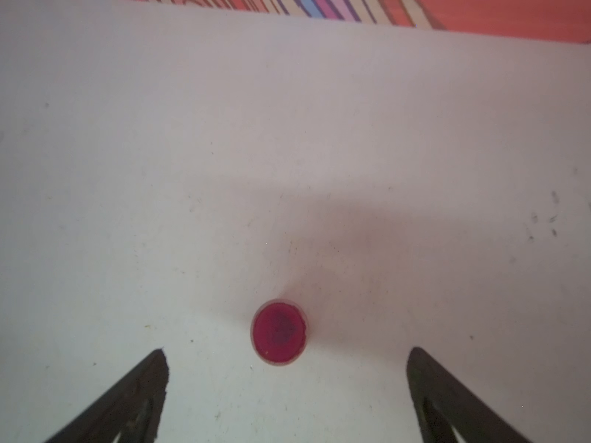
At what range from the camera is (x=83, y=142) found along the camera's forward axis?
241 mm

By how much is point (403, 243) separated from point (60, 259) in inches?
10.88

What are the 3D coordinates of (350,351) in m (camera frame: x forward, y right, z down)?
(0.166, 0.036, 0.081)

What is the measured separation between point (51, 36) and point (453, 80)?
1.531ft

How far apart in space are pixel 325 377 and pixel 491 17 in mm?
349

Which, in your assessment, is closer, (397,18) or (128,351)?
(128,351)

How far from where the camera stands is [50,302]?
0.189m

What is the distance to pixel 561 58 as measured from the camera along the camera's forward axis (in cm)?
23.8

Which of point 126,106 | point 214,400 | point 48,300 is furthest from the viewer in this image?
point 126,106

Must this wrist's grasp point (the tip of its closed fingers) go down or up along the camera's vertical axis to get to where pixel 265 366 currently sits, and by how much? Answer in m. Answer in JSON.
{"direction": "down", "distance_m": 0.040}

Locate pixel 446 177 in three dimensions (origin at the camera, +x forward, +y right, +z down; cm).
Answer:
(20.4, 12.2, -3.3)

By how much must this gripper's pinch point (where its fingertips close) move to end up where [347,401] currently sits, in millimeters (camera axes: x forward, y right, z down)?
(62, 34, 55)

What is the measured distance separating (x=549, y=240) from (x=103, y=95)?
42.0cm

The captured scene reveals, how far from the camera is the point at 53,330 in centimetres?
18.2

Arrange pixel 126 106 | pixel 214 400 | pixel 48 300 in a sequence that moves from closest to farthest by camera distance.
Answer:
pixel 214 400 < pixel 48 300 < pixel 126 106

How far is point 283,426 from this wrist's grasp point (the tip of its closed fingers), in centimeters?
9.1

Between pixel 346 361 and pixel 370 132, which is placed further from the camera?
pixel 370 132

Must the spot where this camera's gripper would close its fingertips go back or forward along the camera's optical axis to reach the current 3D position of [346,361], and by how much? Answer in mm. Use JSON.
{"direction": "forward", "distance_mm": 69}

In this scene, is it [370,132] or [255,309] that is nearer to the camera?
[255,309]

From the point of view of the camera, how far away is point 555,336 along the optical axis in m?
0.162

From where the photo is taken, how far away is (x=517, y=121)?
0.218 metres

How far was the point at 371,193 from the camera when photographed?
204 millimetres

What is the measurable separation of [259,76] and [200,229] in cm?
16.1

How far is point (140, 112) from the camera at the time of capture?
249 mm

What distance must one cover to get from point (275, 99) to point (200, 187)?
0.109m

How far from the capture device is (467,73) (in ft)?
0.784

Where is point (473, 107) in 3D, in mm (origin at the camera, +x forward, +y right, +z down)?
(226, 159, -95)
